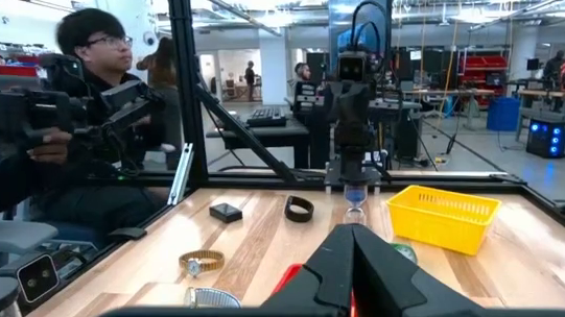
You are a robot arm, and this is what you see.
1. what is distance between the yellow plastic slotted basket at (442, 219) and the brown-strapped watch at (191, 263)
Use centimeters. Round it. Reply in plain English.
Taking depth into account, the yellow plastic slotted basket at (442, 219) and the brown-strapped watch at (191, 263) are 35 centimeters apart.
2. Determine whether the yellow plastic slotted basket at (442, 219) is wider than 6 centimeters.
Yes
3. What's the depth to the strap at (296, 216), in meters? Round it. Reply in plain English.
Along the camera's viewing axis, the strap at (296, 216) is 0.61 meters out.
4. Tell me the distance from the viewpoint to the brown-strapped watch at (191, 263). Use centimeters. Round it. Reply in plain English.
The range from the camera to the brown-strapped watch at (191, 263) is 44 centimeters.
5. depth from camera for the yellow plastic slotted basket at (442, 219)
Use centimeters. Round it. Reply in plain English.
The z-distance from the camera to the yellow plastic slotted basket at (442, 219) is 49 centimeters.
